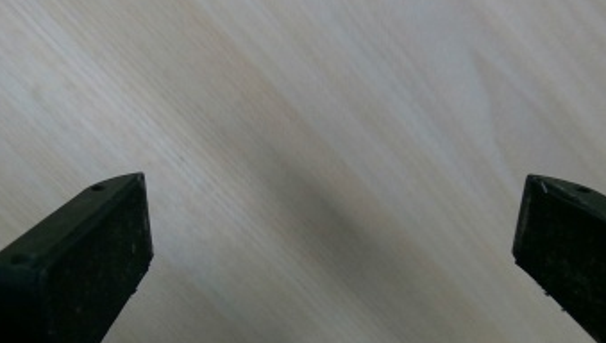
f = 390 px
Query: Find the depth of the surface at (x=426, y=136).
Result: 16.2 cm
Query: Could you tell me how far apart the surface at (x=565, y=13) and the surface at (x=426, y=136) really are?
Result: 7.6 cm
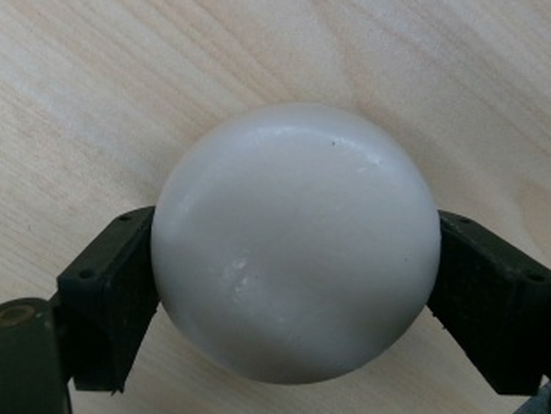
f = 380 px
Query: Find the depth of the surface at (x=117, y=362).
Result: 6.6 cm
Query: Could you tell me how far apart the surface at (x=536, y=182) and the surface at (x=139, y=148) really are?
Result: 11.9 cm
